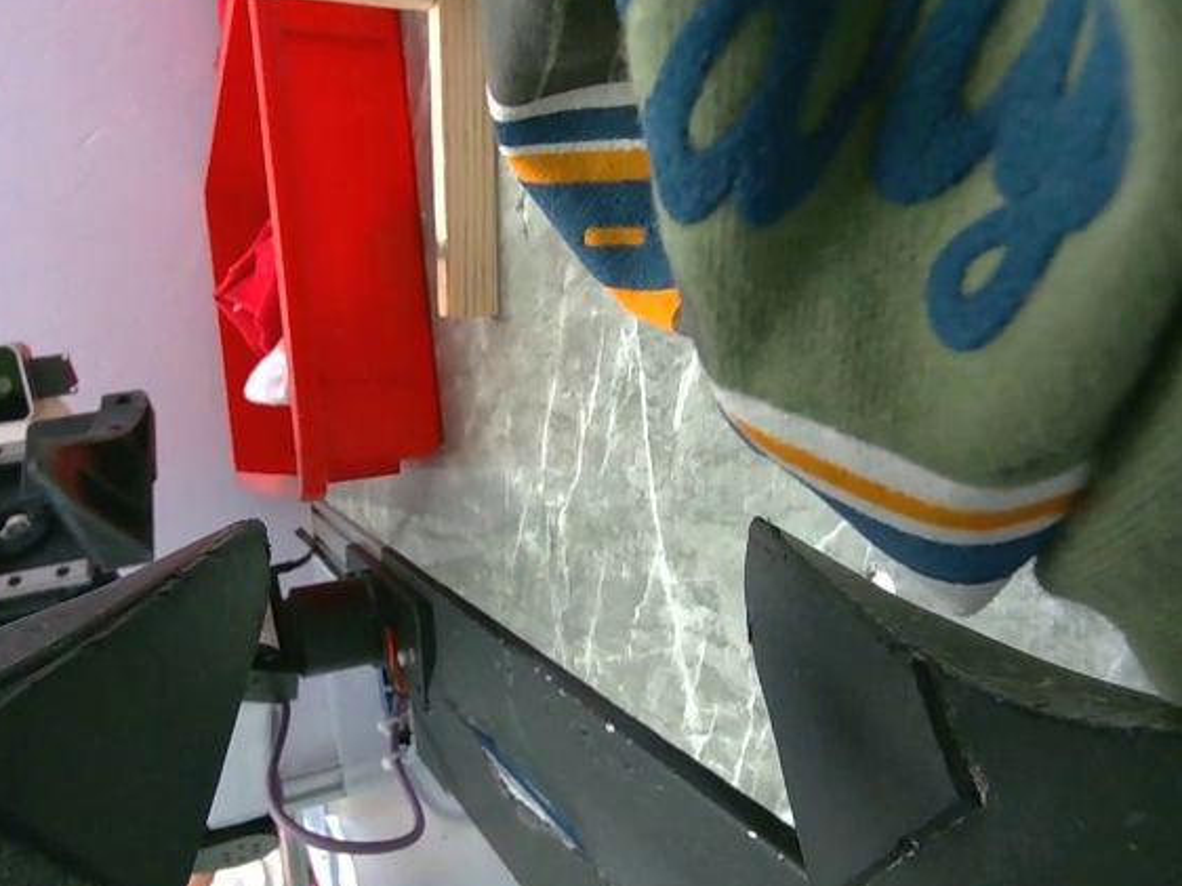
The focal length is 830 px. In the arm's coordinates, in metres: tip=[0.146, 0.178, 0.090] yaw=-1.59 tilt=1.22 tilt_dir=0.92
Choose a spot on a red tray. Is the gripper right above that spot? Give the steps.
Red tray: pixel (312, 131)
Where the gripper would land: (867, 479)
Gap right in the picture ≈ -0.316 m
Gap up in the picture ≈ 0.091 m
Picture right, in the arm's axes = (cos(yaw), sin(yaw)) = (cos(-1.59), sin(-1.59)) = (-0.019, -1.000)
Picture up, in the arm's axes = (-sin(yaw), cos(yaw)) = (1.000, -0.019)
Move = gap right × picture right + gap up × picture up = -0.316 × (-0.019, -1.000) + 0.091 × (1.000, -0.019) = (0.097, 0.314) m
New position = tip + move = (0.146, 0.178) + (0.097, 0.314) = (0.243, 0.492) m
Length of the move = √(0.097² + 0.314²) = 0.329 m
Lined up (within 0.02 m)? 0.329 ≥ 0.02, so no
